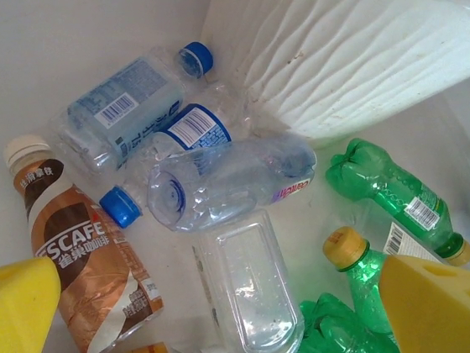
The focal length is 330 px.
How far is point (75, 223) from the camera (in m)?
0.219
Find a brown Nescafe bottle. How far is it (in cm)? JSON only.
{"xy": [110, 296], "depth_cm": 20.3}
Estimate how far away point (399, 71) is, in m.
0.195
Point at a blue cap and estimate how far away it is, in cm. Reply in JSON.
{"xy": [116, 202], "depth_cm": 24.9}
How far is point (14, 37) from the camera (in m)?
0.310
